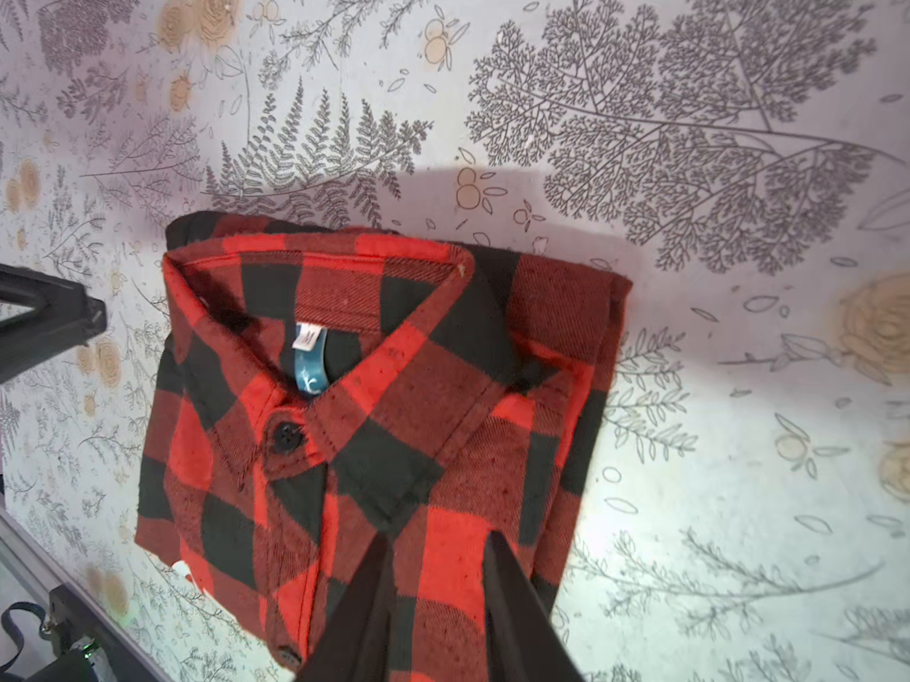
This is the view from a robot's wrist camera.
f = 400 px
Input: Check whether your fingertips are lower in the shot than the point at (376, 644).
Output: no
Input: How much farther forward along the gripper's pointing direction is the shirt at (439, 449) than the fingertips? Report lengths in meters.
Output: 0.050 meters
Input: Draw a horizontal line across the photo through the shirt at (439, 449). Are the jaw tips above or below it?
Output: below
